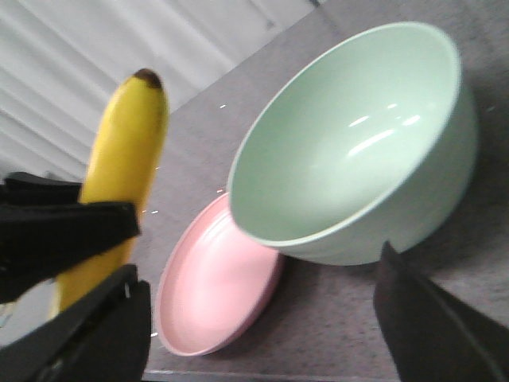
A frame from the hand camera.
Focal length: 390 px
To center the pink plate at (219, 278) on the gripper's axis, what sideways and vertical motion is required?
left by 4.1 cm / down by 18.3 cm
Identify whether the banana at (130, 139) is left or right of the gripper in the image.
left
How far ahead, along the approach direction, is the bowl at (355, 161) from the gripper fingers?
25.2 cm
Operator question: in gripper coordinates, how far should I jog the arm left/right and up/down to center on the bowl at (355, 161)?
right by 9.2 cm / down by 3.9 cm
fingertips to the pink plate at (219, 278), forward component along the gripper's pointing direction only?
27.4 cm
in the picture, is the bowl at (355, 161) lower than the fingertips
no
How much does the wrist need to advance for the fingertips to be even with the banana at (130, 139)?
10.6 cm
